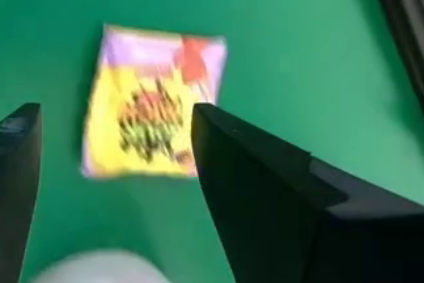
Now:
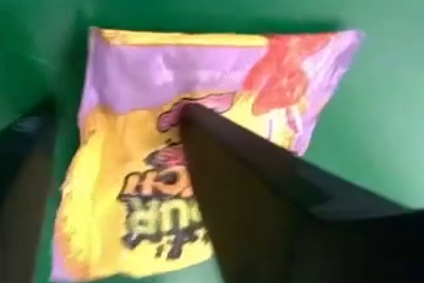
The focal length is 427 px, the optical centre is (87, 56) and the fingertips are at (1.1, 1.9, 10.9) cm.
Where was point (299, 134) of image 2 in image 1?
[207, 98]
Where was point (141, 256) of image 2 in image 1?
[132, 156]
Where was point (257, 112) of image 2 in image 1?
[184, 81]
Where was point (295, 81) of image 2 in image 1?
[198, 65]
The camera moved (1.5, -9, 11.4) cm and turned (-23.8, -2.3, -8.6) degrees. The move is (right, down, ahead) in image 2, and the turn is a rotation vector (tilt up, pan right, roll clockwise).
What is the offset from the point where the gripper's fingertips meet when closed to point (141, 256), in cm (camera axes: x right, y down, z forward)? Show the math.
Same point in image 1: (132, 156)
Lens distortion: small
Without the rotation = (132, 156) rotated by (23.8, 2.3, 8.6) degrees = (147, -16)
Parallax in y = -16 - 256 = -272 px
Pixels from centre = -16 - 56 = -72 px
Depth = (focal length · move down - pixels from centre · move ahead) / parallax = (427 · (-9) - (-72) · 11.4) / (-272) = (-3843 - (-820.8)) / (-272) = -3022.2 / (-272) = 11.1 cm
Right of the camera = (x - centre x) · depth / focal length = (141 - 87) · 11.1 / 427 = 1.4 cm
Down from the camera = (y - centre y) · depth / focal length = (256 - 56) · 11.1 / 427 = 5.2 cm
From the fingertips = (right, down, depth) - fingertips = (1.4, 5.2, 11.1) - (1.1, 1.9, 10.9) = (0.3, 3.3, 0.2) cm
Between the fingers? no
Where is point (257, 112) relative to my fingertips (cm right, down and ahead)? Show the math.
Same point in image 1: (184, 81)
Lens distortion: small
Without the rotation = (184, 81) rotated by (23.8, 2.3, 8.6) degrees = (217, -86)
Parallax in y = -86 - 112 = -198 px
Pixels from centre = -86 - 56 = -142 px
Depth = (focal length · move down - pixels from centre · move ahead) / parallax = (427 · (-9) - (-142) · 11.4) / (-198) = (-3843 - (-1618.8)) / (-198) = -2224.2 / (-198) = 11.2 cm
Right of the camera = (x - centre x) · depth / focal length = (257 - 87) · 11.2 / 427 = 4.5 cm
Down from the camera = (y - centre y) · depth / focal length = (112 - 56) · 11.2 / 427 = 1.5 cm
From the fingertips = (right, down, depth) - fingertips = (4.5, 1.5, 11.2) - (1.1, 1.9, 10.9) = (3.4, -0.4, 0.3) cm
Between the fingers? maybe
